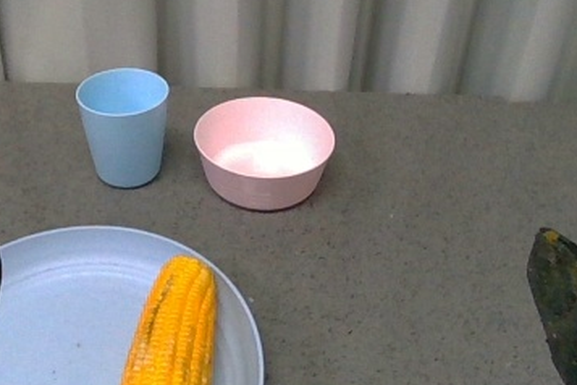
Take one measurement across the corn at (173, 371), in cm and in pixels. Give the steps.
Real size ≈ 4.8 cm
Edge pixels: (127, 365), (212, 376)
Size in the image = sqrt((212 - 127)^2 + (376 - 365)^2) = 86 px
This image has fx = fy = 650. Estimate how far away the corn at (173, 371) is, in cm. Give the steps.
Distance from the camera = focal length * real size / size in the image = 650 * 4.8 / 86 = 36.3 cm
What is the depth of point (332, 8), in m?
0.677
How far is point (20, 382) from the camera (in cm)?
39.0
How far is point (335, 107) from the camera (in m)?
0.679
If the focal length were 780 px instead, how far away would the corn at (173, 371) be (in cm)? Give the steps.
Distance from the camera = focal length * real size / size in the image = 780 * 4.8 / 86 = 43.5 cm
